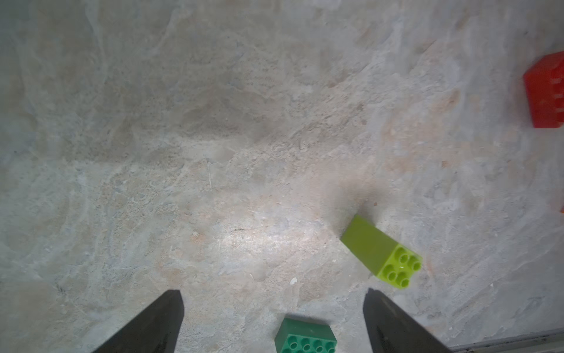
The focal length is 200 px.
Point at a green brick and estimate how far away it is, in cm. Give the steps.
Location: (388, 259)
Endpoints: (369, 269), (390, 237)
Span in the image = sqrt((390 - 369)**2 + (269 - 237)**2) = 38 px
Actual span ~ 3.0 cm
Distance = focal length * actual span / span in the image = 200 * 3.0 / 38 = 15.8 cm
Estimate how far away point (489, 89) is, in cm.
19.7
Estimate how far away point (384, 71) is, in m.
0.172
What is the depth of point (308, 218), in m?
0.193
